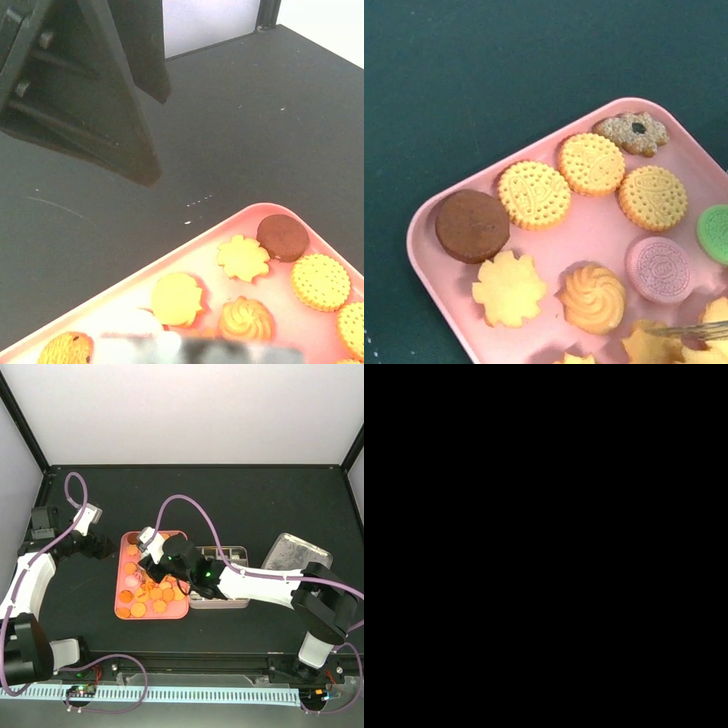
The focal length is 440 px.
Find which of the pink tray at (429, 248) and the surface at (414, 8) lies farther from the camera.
the surface at (414, 8)
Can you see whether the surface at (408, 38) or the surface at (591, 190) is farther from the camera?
the surface at (408, 38)
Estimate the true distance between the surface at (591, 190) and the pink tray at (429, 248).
approximately 11.1 cm
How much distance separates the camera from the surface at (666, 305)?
approximately 27.6 cm
